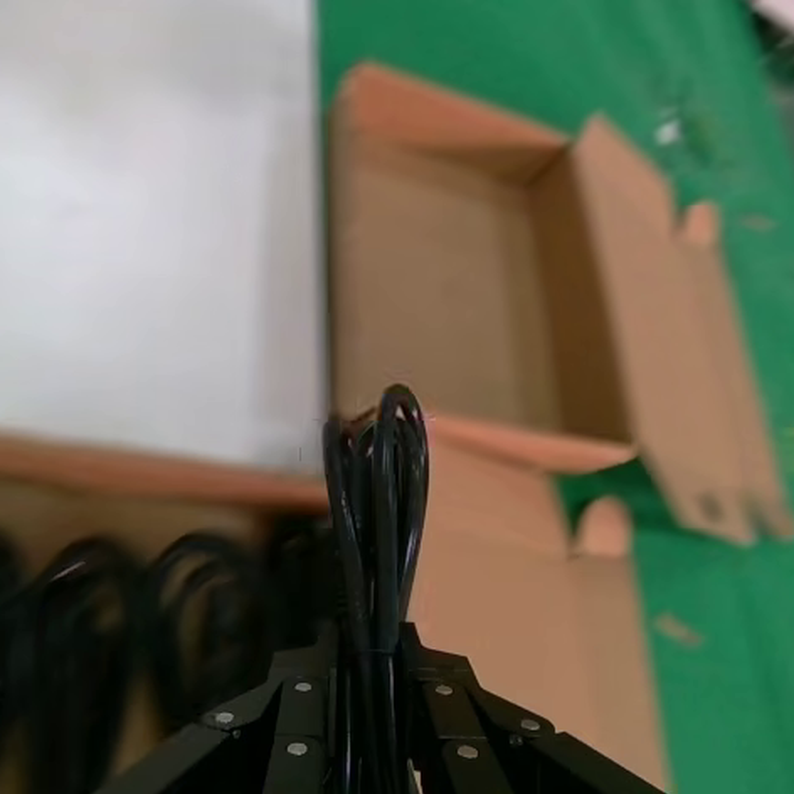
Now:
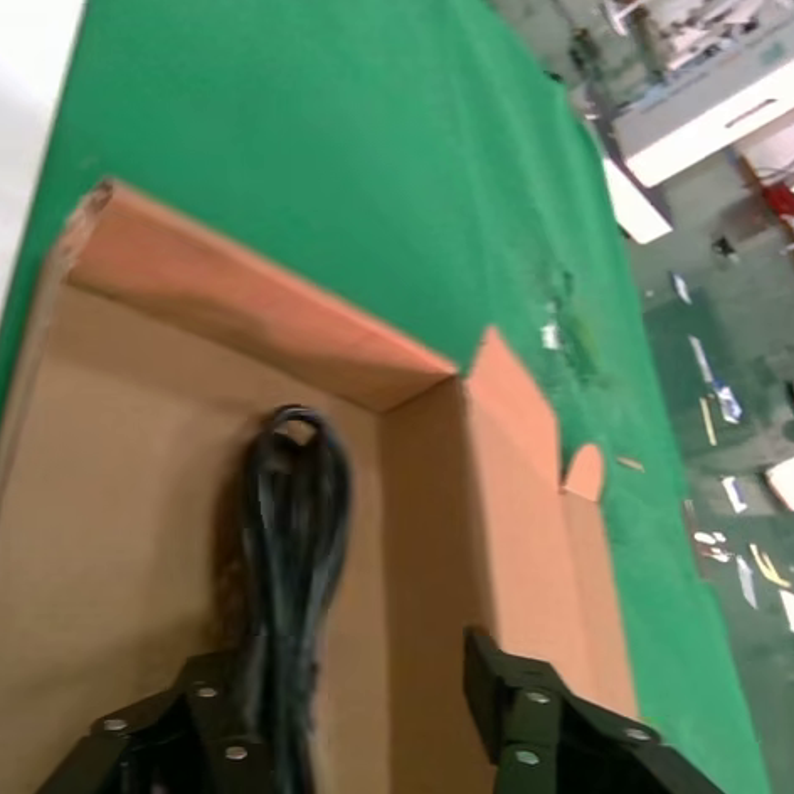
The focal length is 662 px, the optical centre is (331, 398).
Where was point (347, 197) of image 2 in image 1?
[487, 56]
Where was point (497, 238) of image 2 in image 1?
[612, 64]
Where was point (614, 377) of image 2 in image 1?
[739, 159]
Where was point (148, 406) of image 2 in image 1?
[392, 183]
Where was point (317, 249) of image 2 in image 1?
[471, 93]
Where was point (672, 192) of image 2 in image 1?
out of view
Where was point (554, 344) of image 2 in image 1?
[672, 137]
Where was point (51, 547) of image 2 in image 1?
[363, 242]
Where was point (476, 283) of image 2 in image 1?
[596, 100]
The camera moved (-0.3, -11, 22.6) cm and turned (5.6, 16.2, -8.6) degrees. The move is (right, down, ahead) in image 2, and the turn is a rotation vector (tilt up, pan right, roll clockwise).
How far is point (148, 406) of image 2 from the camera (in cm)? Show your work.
In image 1: (392, 183)
Lens distortion: small
Without the rotation = (392, 183) rotated by (-5.6, -16.2, 8.6) degrees = (231, 249)
Disparity in y = 249 − 406 = -157 px
Pixels from centre = 249 − 398 = -149 px
Depth = (focal length × move down − pixels from centre × move ahead) ÷ disparity = (662 × (-11) − (-149) × 22.6) ÷ (-157) = (-7282 − (-3367.4)) ÷ (-157) = -3914.6 ÷ (-157) = 24.9 cm
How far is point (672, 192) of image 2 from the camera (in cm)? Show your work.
In image 1: out of view, so can't triangulate
Depth by eye ≈ 436.5 cm
